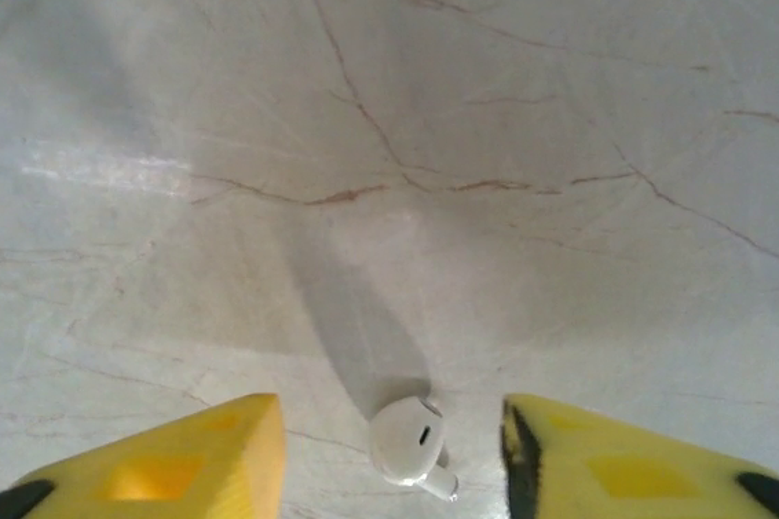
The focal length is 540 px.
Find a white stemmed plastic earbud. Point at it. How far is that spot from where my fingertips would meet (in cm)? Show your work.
Where the fingertips would meet: at (391, 422), depth ≈ 9.3 cm
White stemmed plastic earbud: at (409, 426), depth ≈ 10.7 cm
Forward = object depth − fingertip depth = 10.7 − 9.3 = 1.4 cm
Right of the fingertips ≈ 0.4 cm
Down from the fingertips ≈ 0.6 cm
Straight-line distance = √(forward² + right² + down²) = √(1.4² + 0.4² + 0.6²) = 1.6 cm
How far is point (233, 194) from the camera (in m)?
0.085
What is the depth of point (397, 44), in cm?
7.4
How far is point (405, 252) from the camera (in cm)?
9.2
